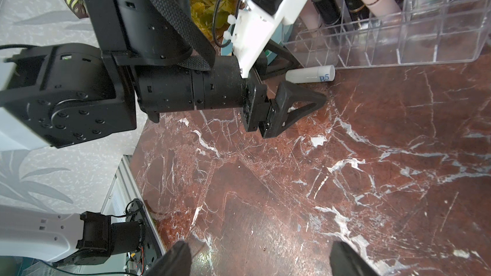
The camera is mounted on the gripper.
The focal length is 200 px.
forward TCP travel left to the white lipstick ... 211mm
pre-approach end effector alignment for the white lipstick ... Right 69mm and up 41mm
